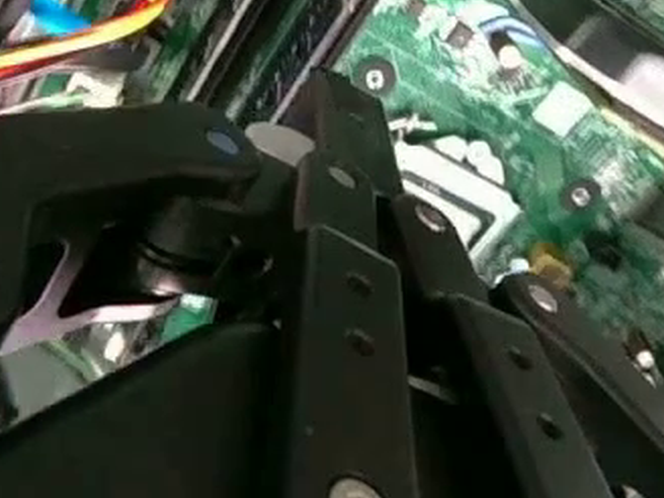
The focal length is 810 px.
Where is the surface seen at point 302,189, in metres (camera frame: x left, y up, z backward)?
(0.004, 0.009, -0.116)

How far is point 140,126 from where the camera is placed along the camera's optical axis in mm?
108

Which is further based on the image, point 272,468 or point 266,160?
point 266,160

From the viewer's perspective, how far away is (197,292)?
0.115 m

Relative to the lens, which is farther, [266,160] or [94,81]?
[94,81]

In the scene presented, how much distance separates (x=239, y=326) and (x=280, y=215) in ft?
0.098

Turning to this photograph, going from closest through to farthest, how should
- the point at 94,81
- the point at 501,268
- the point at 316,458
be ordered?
the point at 316,458, the point at 94,81, the point at 501,268

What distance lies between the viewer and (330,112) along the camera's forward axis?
15.0cm

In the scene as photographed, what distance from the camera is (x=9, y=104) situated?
0.185 m

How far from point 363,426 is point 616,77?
0.105 meters

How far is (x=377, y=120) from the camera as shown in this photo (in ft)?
0.515

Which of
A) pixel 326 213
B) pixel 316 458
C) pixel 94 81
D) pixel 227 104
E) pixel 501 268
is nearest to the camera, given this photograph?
pixel 316 458

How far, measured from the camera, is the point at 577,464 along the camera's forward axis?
86 millimetres

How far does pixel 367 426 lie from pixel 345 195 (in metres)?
0.050

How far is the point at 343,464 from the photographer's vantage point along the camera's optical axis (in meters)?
0.070

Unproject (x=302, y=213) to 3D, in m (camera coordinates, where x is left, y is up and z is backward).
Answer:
(0.004, 0.005, -0.110)

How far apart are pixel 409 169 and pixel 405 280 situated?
12.6cm

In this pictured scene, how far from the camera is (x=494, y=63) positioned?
8.84 inches

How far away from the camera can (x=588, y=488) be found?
0.084m

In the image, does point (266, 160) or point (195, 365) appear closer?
point (195, 365)

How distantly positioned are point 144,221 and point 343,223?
1.07 inches

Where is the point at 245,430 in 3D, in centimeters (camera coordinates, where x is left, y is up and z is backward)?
(0.8, -1.7, -7.8)

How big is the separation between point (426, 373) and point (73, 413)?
0.048 m
